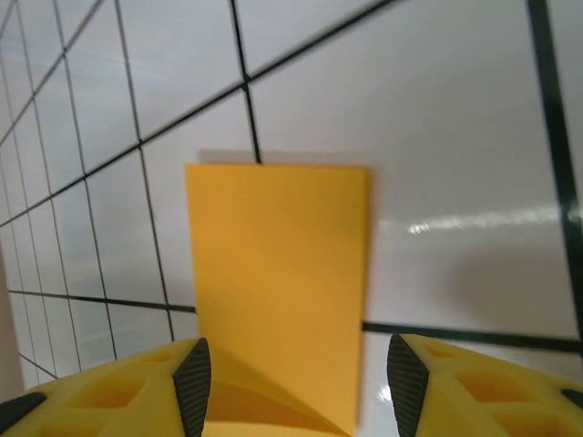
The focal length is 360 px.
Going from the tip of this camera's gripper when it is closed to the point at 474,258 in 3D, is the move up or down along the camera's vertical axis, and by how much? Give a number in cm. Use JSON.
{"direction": "up", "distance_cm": 2.5}

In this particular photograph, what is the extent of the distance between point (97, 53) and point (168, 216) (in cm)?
13.2

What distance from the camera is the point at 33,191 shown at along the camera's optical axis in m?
0.393

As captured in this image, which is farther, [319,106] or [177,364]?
[319,106]

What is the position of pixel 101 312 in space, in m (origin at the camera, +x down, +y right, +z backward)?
(0.075, -0.156, -0.295)

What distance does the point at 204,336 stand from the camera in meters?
0.187

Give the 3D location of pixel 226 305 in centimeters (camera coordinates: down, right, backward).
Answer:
(4.0, -3.1, -17.1)

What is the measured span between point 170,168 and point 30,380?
535mm

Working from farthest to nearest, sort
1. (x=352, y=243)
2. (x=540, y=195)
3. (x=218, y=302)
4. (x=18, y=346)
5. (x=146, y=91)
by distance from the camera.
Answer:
(x=18, y=346)
(x=146, y=91)
(x=218, y=302)
(x=352, y=243)
(x=540, y=195)

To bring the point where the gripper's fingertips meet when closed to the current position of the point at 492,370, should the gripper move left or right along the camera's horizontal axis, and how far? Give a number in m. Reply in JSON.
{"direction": "right", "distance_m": 0.037}

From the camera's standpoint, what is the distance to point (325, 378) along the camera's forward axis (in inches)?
5.39

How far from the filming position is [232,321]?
0.555 ft

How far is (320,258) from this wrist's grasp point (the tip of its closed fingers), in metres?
0.045

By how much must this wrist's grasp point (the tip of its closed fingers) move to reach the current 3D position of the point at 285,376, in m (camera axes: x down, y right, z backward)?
(0.030, -0.004, -0.057)

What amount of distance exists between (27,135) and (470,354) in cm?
46.1

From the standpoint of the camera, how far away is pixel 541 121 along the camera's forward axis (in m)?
0.084

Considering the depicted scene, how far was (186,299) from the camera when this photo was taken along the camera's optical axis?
0.661 ft

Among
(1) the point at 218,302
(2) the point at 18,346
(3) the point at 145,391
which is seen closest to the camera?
(3) the point at 145,391

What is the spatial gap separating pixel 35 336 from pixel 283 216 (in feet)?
1.642

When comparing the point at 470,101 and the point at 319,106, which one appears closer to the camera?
the point at 470,101

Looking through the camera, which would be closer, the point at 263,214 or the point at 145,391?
the point at 145,391

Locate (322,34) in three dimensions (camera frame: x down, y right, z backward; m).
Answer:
(-0.064, 0.011, -0.122)

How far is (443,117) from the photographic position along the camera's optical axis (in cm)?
9.9

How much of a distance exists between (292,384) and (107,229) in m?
0.190

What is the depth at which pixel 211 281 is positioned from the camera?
0.176 metres

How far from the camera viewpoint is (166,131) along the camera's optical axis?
0.643ft

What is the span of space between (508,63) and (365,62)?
0.133ft
